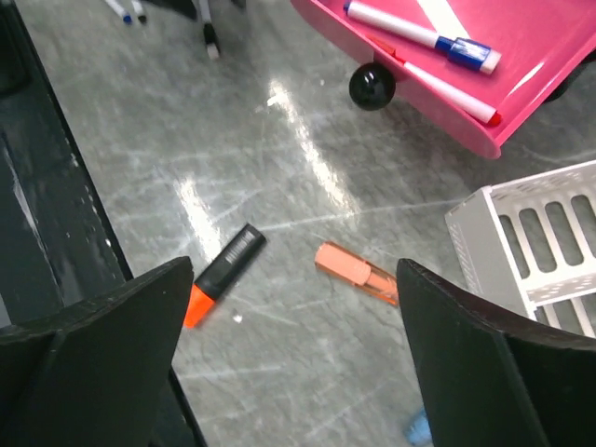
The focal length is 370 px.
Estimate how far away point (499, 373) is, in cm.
7.0
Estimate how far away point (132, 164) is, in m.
0.373
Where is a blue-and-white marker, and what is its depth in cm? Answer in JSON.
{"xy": [468, 53], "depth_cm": 23.3}
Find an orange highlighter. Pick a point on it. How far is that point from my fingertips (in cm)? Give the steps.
Where the fingertips would meet: pixel (291, 267), depth ≈ 14.9 cm
Orange highlighter: pixel (237, 255), depth ≈ 32.9 cm
Forward = object depth − fingertip depth = 32.9 − 14.9 = 18.0 cm
Right of the fingertips ≈ -5.6 cm
Down from the fingertips ≈ 1.2 cm
Straight-line distance = √(forward² + right² + down²) = √(18.0² + (-5.6)² + 1.2²) = 18.9 cm
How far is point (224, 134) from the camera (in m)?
0.370
